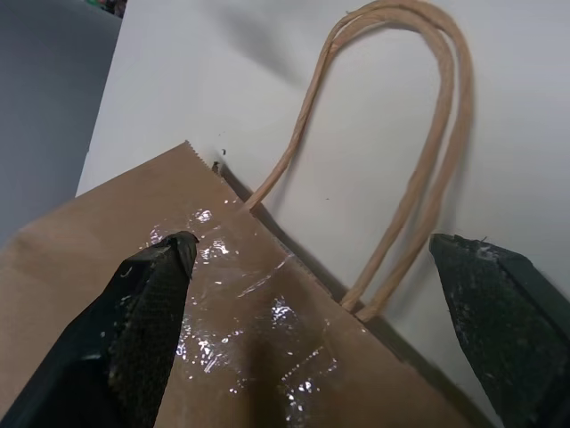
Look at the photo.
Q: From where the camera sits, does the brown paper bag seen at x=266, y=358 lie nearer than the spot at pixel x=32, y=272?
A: yep
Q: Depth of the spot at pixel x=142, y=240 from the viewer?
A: about 0.148 m
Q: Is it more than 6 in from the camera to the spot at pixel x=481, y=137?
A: nope
